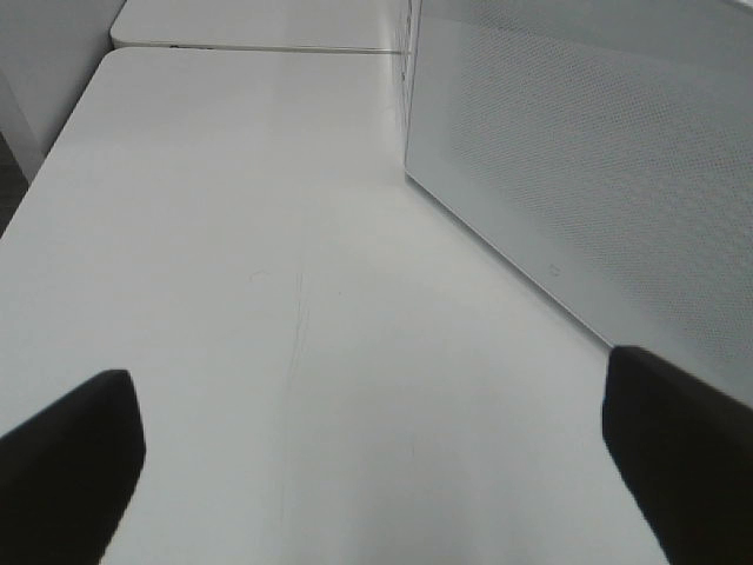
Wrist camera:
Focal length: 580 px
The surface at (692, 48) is 21.8 cm above the table.
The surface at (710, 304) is 9.4 cm above the table.
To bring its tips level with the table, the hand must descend 24.6 cm.
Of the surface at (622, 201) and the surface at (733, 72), the surface at (733, 72) is higher.
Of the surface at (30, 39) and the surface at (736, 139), the surface at (736, 139) is higher.
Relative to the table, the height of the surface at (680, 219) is 13.2 cm.
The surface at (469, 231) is 0.0 cm above the table.
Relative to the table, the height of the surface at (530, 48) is 17.7 cm.
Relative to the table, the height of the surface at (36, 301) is 0.0 cm.
